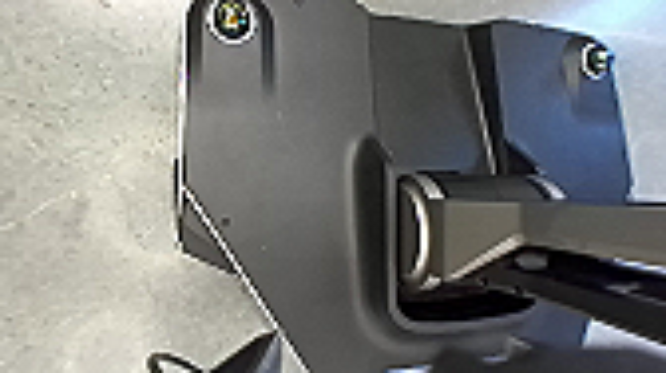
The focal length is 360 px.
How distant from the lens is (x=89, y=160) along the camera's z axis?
0.647 m

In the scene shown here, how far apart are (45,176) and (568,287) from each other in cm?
77.8

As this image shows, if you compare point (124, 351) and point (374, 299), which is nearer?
point (374, 299)

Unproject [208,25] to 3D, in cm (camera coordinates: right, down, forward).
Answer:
(-14.0, -18.0, 40.3)

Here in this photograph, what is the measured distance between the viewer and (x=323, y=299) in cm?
39.3

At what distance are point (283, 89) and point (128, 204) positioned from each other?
0.424 metres

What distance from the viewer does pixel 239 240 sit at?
387 mm

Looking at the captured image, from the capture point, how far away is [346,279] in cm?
39.9

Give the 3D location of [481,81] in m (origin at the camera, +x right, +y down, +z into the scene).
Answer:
(0.221, -0.156, 0.534)

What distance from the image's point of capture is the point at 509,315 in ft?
1.402

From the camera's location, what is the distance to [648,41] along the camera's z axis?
100.2cm

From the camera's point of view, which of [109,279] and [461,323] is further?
[109,279]

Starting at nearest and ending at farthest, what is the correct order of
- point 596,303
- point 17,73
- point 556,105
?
point 596,303, point 556,105, point 17,73

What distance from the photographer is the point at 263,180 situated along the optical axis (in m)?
0.402

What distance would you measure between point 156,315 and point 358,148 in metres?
0.521

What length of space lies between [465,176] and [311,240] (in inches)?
7.18

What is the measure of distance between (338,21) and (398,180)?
21.9 cm

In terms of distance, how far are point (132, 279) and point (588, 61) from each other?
0.849 metres

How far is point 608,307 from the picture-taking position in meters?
0.255

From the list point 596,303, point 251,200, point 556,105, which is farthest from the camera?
point 556,105

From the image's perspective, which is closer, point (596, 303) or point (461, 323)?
point (596, 303)

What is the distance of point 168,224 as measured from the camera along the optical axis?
67.3 cm

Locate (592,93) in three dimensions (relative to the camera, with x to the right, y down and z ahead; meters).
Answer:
(0.402, -0.145, 0.555)
